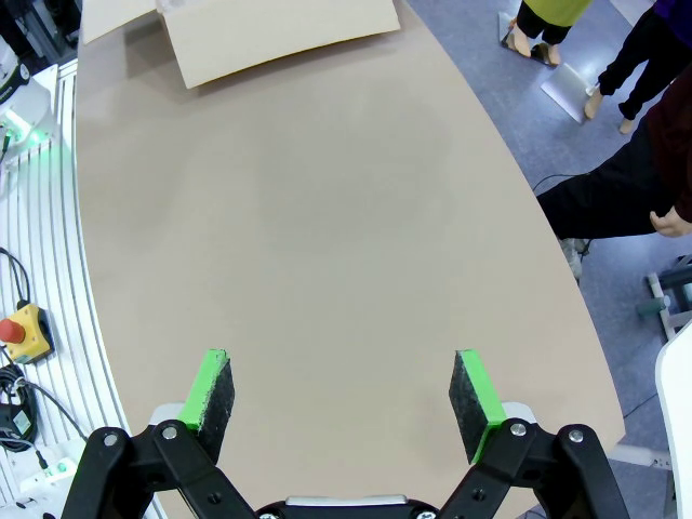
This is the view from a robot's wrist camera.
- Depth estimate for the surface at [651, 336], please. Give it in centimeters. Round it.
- Close to 133 cm.
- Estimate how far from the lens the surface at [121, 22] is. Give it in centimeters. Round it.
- Maybe 41 cm.
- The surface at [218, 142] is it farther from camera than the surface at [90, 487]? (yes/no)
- yes
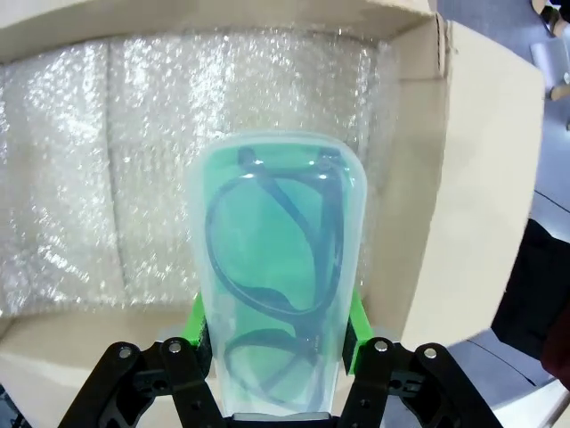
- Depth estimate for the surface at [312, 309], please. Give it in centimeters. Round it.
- Close to 11 cm.
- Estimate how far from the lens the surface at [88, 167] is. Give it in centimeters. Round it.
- Maybe 24 cm.
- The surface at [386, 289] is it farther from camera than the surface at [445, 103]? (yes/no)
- yes
